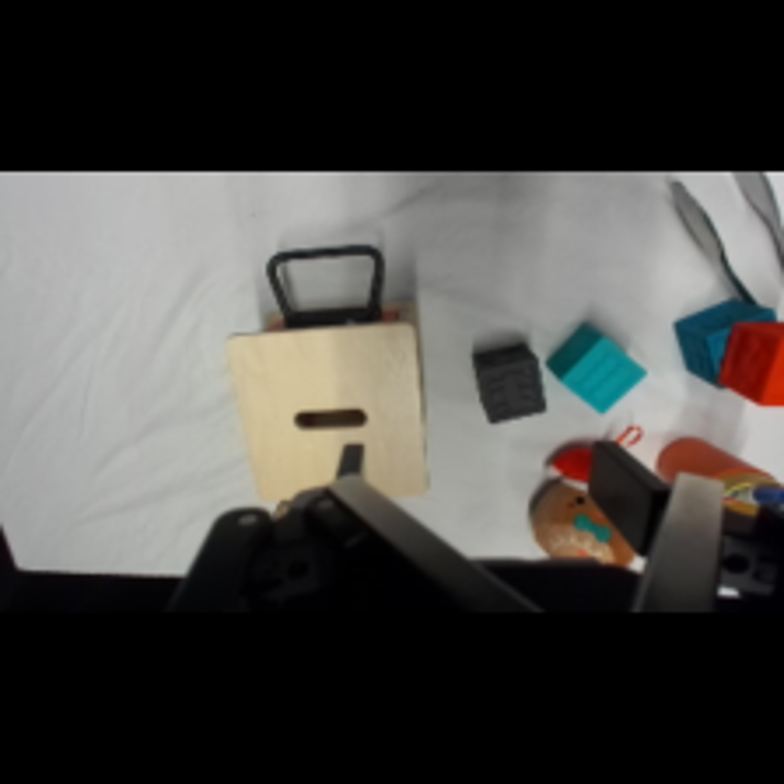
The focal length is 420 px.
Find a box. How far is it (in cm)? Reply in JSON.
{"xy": [330, 411], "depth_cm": 38.8}
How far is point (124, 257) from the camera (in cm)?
42.5
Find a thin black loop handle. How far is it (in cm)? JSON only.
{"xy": [323, 285], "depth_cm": 42.6}
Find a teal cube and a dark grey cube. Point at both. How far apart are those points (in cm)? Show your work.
Teal cube: at (596, 365), depth ≈ 39.3 cm
Dark grey cube: at (509, 379), depth ≈ 40.1 cm
Difference in the image plane ≈ 8.0 cm
Depth difference = 40.1 - 39.3 = 0.8 cm
Total distance = √(difference in the image plane² + depth difference²) = √(8.0² + 0.8²) = 8.0 cm
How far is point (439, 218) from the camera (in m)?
0.400
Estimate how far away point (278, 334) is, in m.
0.335
